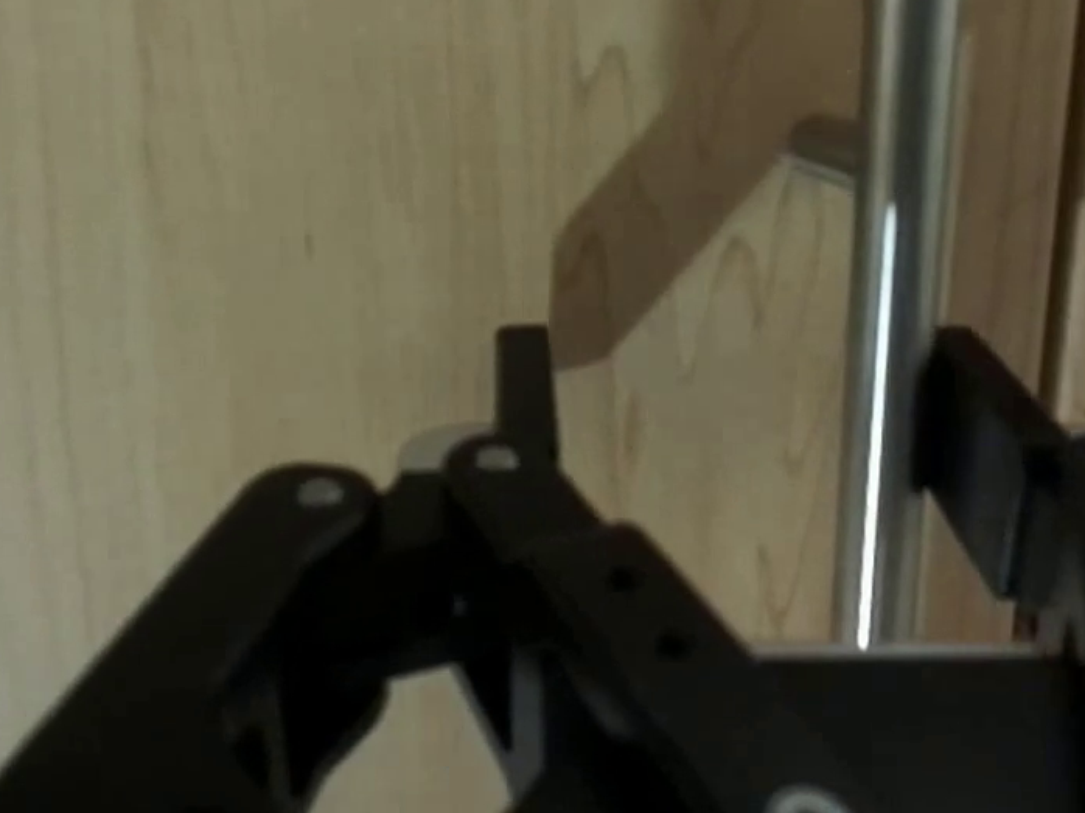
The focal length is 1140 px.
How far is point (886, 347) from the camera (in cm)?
15.9
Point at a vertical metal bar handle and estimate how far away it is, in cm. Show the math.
Pixel: (907, 115)
Edges: (855, 256), (943, 263)
Apparent size = sqrt((943 - 855)**2 + (263 - 256)**2) = 88 px
Physical size ~ 1.2 cm
Distance from the camera = focal length * physical size / apparent size = 1140 * 1.2 / 88 = 15.5 cm
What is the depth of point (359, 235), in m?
0.17
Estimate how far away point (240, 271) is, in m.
0.17
